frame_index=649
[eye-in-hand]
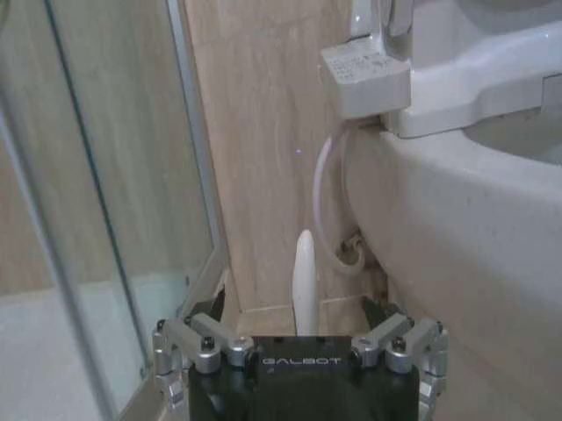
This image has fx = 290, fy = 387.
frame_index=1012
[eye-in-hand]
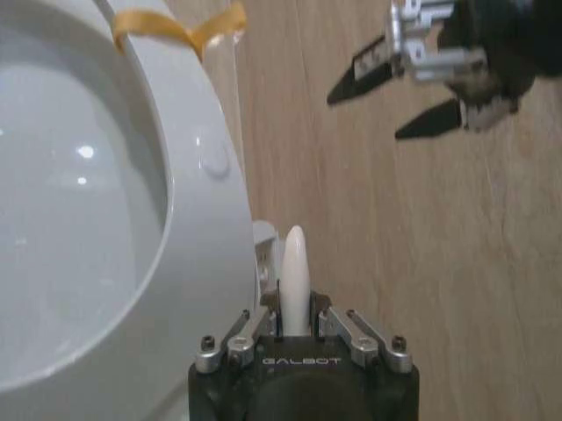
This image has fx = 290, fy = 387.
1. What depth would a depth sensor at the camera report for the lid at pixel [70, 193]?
28.3 cm
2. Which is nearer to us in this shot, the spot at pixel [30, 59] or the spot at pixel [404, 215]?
The spot at pixel [30, 59]
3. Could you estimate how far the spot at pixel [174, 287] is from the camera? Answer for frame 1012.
22.4 cm
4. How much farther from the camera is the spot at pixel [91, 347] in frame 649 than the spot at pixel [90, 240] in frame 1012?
9.0 cm
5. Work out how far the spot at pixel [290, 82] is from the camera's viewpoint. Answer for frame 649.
67.0 cm
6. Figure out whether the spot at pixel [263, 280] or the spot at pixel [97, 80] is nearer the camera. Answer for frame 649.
The spot at pixel [97, 80]
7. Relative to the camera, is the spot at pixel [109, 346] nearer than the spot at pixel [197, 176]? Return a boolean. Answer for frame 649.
True
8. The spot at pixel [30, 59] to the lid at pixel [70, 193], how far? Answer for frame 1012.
12.0 cm
